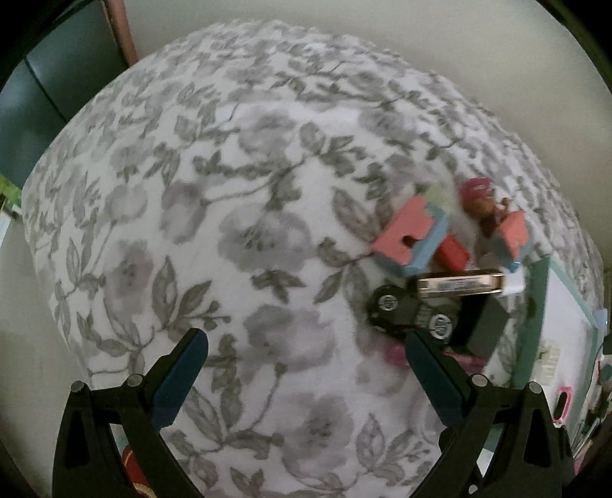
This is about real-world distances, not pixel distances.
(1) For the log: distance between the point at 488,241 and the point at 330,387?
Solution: 21.3cm
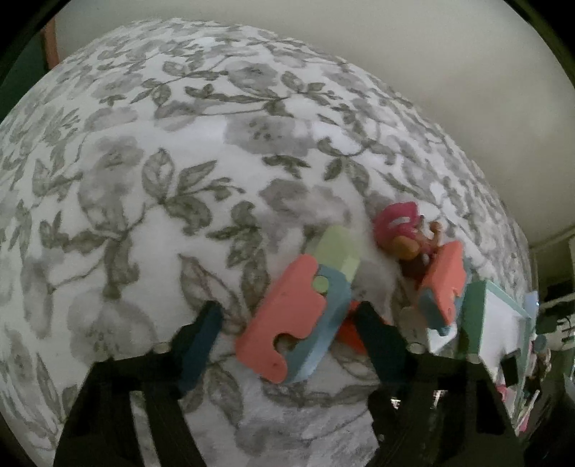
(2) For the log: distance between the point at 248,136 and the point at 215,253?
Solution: 9.6cm
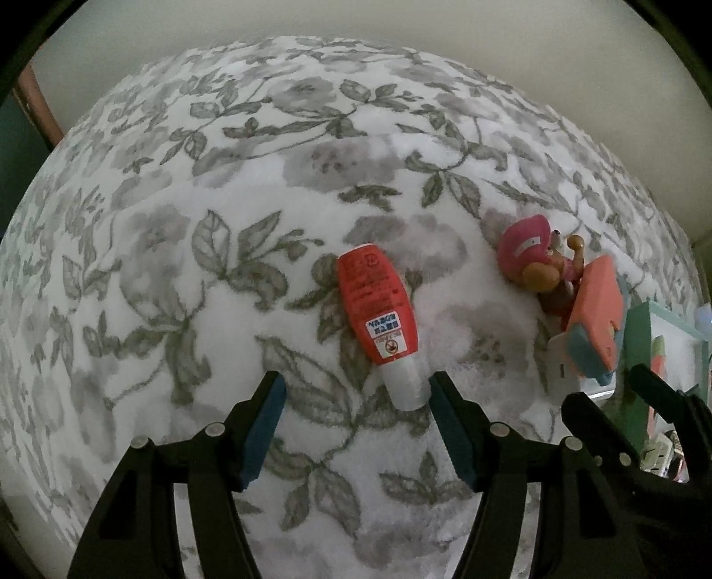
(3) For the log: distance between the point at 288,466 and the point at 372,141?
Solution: 19.4cm
